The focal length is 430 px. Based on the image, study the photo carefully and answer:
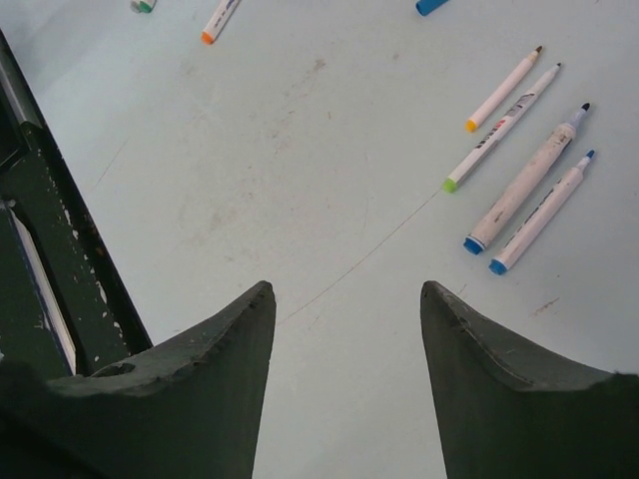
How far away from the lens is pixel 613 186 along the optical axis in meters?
0.29

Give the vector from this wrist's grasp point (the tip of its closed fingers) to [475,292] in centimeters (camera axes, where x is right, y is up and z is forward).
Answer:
(10.2, -2.0, 15.1)

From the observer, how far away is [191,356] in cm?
8.6

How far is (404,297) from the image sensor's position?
316 millimetres

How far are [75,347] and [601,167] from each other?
463 millimetres

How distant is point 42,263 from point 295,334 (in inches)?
11.18

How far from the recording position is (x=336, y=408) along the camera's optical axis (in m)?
0.31

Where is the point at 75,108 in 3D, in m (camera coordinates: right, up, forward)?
(-0.271, 0.146, 0.494)

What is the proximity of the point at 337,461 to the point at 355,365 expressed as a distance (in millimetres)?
67

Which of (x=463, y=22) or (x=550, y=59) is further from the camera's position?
(x=463, y=22)

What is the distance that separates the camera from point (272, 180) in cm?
38.2

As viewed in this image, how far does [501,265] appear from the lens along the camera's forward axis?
289 millimetres

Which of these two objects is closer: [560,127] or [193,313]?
[560,127]

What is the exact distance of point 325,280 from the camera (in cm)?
34.1

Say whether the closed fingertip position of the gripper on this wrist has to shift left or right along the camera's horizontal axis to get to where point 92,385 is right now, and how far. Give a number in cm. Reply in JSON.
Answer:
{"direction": "left", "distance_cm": 4.3}

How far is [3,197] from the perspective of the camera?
1.611 feet

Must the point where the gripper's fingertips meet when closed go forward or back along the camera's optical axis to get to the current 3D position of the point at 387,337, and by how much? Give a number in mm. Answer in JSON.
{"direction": "forward", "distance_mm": 164}

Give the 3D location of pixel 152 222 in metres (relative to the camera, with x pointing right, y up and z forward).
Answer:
(-0.157, 0.016, 0.415)

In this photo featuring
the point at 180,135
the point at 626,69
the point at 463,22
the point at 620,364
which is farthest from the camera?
the point at 180,135

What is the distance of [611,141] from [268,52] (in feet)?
1.02

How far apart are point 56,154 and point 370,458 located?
456 mm

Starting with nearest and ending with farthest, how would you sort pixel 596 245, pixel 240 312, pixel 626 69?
pixel 240 312 → pixel 596 245 → pixel 626 69

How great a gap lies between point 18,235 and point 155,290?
0.19m

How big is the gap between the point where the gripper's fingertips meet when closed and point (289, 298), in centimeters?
20.4

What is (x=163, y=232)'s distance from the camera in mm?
408

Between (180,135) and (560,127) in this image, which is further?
(180,135)

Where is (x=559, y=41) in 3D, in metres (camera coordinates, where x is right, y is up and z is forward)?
(0.190, 0.157, 0.325)
